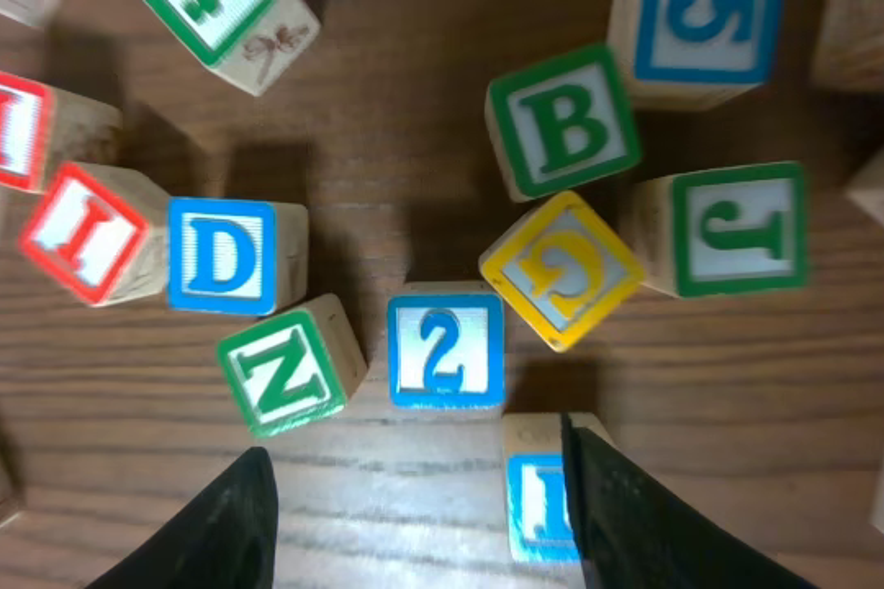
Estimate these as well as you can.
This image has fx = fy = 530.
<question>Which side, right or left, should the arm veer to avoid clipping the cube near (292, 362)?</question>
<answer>right</answer>
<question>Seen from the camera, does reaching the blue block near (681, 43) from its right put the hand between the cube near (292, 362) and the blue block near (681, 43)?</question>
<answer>no</answer>
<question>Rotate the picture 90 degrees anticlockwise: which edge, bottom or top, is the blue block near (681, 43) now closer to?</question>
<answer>top</answer>
